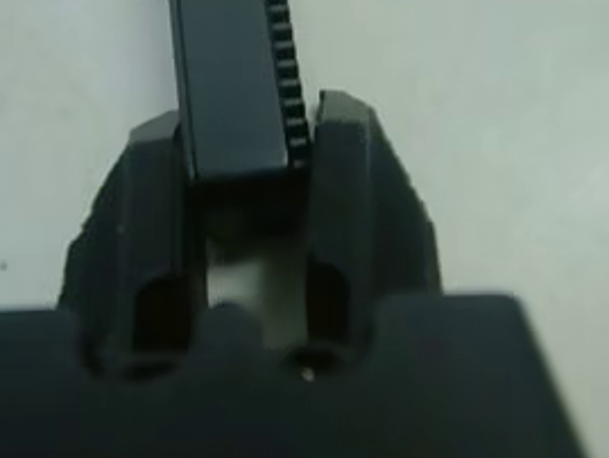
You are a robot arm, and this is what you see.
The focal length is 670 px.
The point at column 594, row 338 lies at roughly 13 cm from the camera.
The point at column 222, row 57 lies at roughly 11 cm from the camera.
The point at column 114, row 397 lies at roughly 5 cm from the camera.
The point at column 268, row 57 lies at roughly 11 cm from the camera.
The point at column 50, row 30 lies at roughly 14 cm from the camera.
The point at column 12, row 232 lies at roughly 13 cm from the camera.
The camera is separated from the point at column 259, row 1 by 11 cm.
